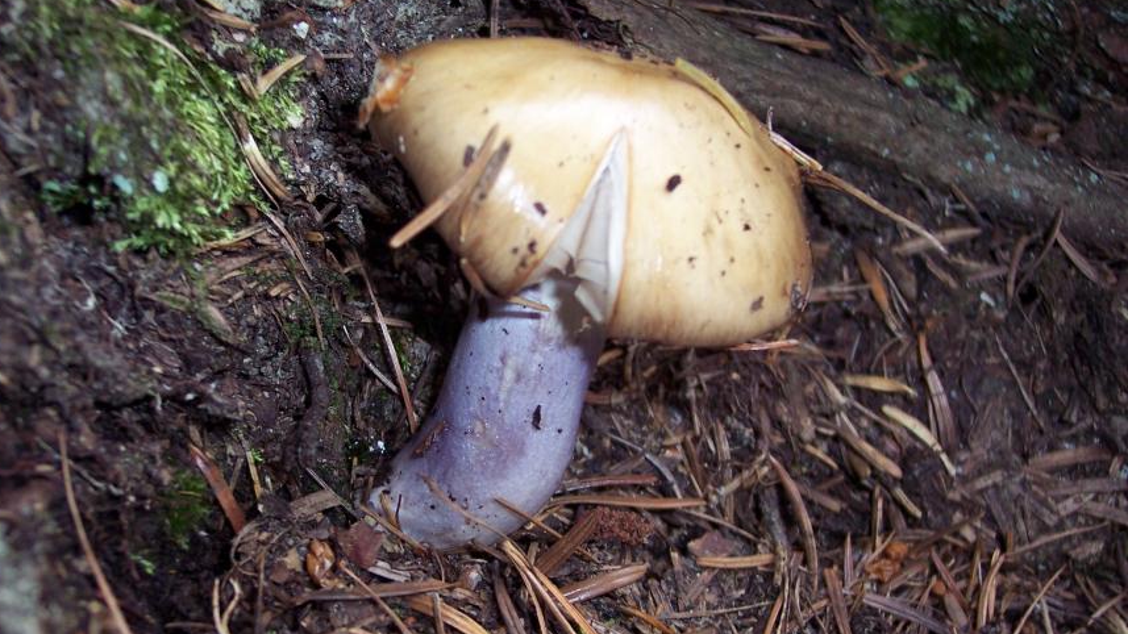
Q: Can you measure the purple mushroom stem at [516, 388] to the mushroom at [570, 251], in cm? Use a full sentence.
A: The Euclidean distance from the purple mushroom stem at [516, 388] to the mushroom at [570, 251] measures 4.0 centimetres.
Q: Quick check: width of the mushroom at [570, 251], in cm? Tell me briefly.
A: Edge to edge, the mushroom at [570, 251] spans 7.7 centimetres.
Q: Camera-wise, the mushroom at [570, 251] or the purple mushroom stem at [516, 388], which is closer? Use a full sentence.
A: Between the mushroom at [570, 251] and the purple mushroom stem at [516, 388], the one that comes first in depth is the mushroom.
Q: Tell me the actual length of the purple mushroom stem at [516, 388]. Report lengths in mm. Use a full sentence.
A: At full length, the purple mushroom stem at [516, 388] measures close to 81 millimetres.
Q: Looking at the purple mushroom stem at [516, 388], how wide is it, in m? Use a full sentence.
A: A grasp on the purple mushroom stem at [516, 388] requires a jaw opening of about 0.025 metres.
